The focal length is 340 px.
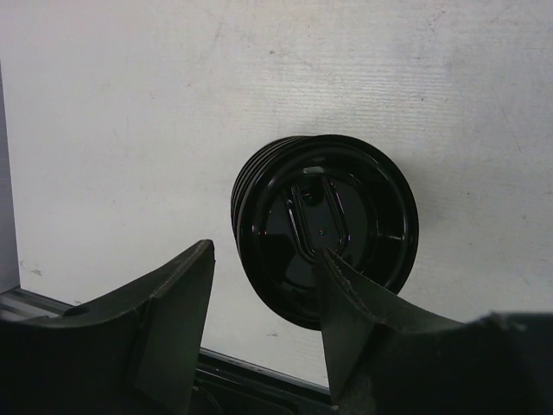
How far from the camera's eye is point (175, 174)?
301mm

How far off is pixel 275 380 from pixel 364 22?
0.301m

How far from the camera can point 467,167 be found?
0.227m

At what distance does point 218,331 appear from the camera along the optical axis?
0.320m

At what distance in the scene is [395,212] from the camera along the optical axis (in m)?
0.168

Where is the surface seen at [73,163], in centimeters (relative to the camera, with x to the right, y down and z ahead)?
(-20.2, -4.8, 33.8)

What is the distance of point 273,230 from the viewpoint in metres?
0.163

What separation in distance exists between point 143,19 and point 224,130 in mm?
117

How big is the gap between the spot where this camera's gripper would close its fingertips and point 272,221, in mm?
18

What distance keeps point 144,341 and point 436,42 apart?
9.49 inches

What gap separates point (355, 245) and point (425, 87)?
0.126 meters

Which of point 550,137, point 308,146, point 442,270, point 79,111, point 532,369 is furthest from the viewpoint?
point 79,111

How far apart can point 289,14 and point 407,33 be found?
84 mm

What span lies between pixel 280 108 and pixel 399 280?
0.516ft

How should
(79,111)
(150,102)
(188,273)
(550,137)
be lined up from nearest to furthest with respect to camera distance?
(188,273), (550,137), (150,102), (79,111)

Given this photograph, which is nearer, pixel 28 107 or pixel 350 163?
pixel 350 163

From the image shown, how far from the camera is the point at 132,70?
0.968 feet

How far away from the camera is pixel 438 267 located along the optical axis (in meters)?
0.245

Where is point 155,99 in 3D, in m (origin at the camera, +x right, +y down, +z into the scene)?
(-0.104, -0.097, 0.294)

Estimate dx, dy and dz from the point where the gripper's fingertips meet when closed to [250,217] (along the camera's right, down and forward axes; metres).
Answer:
(-0.006, -0.014, 0.004)

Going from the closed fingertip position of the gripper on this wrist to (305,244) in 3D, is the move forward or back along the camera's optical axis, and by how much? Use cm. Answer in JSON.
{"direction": "forward", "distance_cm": 1.9}

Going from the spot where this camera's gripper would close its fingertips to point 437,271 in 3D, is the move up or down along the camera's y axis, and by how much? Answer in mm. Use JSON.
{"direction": "down", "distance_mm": 27}

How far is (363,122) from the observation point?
0.243m

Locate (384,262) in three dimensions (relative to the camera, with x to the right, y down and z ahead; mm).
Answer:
(55, 26, 172)

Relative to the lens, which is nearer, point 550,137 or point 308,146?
point 308,146

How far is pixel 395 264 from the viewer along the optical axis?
0.548 ft

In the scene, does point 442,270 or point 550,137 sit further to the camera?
point 442,270
